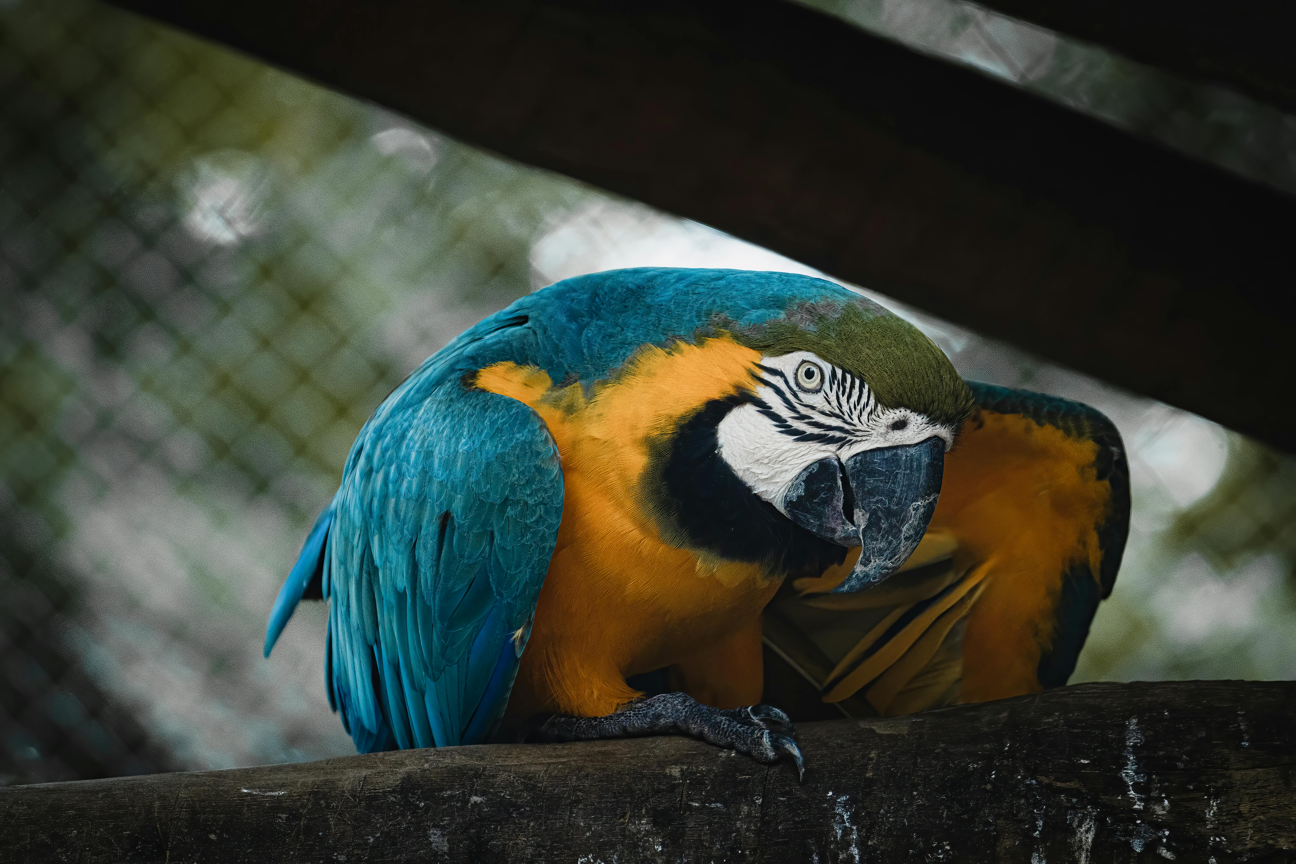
Operator: For this image, determine the depth of pixel (626, 180). [cm] Round it.
Robot: approximately 60 cm
Operator: I'm wondering how far pixel (1064, 741) is from the blue and gold macaw at (700, 521). [cm] Round it.
Robot: approximately 16 cm
Operator: How far away does the blue and gold macaw at (700, 521) sit from the point where this was shot? [cm] Round it.
Robot: approximately 54 cm
